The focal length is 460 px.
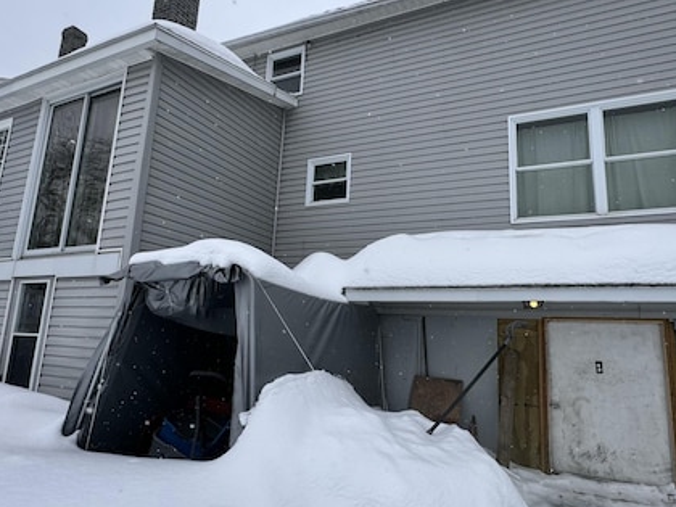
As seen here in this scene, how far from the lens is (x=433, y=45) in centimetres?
837

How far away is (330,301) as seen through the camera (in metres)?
6.32

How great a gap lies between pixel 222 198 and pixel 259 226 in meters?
1.00

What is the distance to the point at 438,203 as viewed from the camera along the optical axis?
7.66 m

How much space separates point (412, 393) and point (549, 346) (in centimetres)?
214

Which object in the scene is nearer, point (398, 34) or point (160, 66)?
point (160, 66)

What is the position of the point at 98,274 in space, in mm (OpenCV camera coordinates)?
(-3386, 302, 6973)

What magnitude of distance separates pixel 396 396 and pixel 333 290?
6.58ft

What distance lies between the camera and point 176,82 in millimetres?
7604

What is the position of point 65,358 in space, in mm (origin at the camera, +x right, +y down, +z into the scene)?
(-3918, 1521, 7107)

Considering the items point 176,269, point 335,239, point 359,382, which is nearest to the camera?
point 176,269

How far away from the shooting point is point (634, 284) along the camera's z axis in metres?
4.89

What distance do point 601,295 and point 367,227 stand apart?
4148 mm

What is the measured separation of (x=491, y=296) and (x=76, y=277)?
605 cm

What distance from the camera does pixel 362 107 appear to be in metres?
8.85

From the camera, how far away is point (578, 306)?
616 cm

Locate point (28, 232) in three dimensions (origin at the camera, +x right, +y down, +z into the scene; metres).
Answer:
(-5.15, -0.35, 8.28)

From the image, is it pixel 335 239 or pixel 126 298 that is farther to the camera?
pixel 335 239

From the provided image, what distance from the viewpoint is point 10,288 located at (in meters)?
8.09

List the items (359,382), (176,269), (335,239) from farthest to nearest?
(335,239)
(359,382)
(176,269)

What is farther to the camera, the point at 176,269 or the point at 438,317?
the point at 438,317

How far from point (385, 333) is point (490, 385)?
1814 mm

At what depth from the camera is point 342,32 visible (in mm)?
9383
